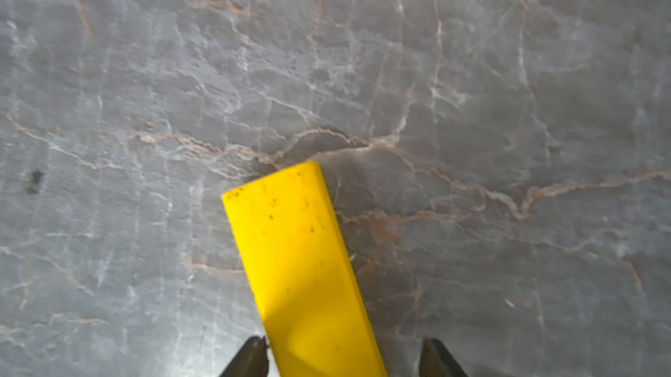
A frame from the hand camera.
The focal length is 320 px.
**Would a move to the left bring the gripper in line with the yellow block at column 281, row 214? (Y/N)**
Y

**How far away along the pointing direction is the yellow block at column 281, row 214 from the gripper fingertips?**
Approximately 14 millimetres

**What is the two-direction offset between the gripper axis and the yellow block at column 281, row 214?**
20 millimetres left and 37 millimetres up

